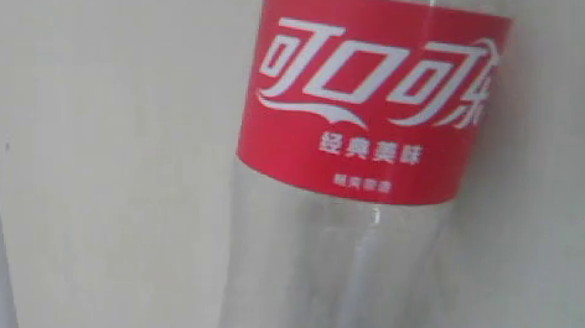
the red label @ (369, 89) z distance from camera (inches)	5.3
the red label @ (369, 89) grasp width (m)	0.056
